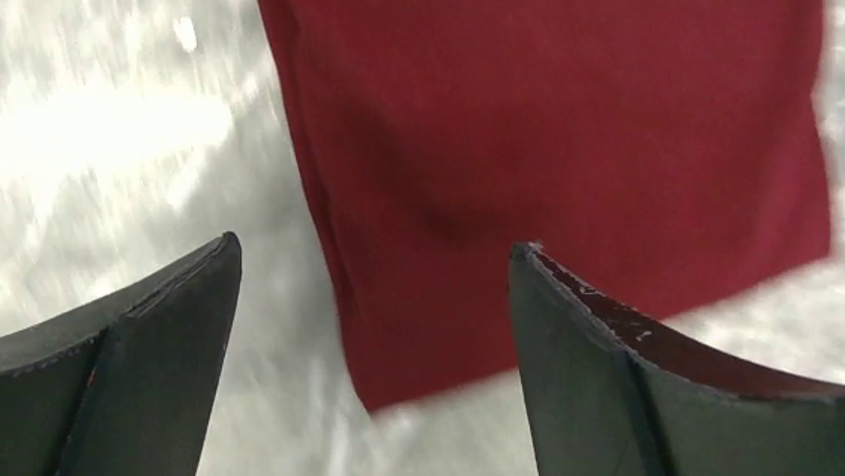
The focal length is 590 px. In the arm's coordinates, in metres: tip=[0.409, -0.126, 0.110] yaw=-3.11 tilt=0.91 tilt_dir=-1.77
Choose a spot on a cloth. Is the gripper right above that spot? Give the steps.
Cloth: pixel (542, 29)
Going straight down, the gripper lands at: (317, 225)
Error right in the image ≈ 0.096 m
Error up in the image ≈ 0.084 m
Image right, in the arm's axes = (cos(yaw), sin(yaw)) = (cos(-3.11), sin(-3.11)) = (-1.000, -0.032)
Image up, in the arm's axes = (-sin(yaw), cos(yaw)) = (0.032, -1.000)
Move = error right × image right + error up × image up = 0.096 × (-1.000, -0.032) + 0.084 × (0.032, -1.000) = (-0.093, -0.087) m
Target = tip + move = (0.409, -0.126) + (-0.093, -0.087) = (0.316, -0.213) m
Length of the move = √((-0.093)² + (-0.087)²) = 0.127 m
Lined up (within 0.02 m)? 0.127 ≥ 0.02, so no
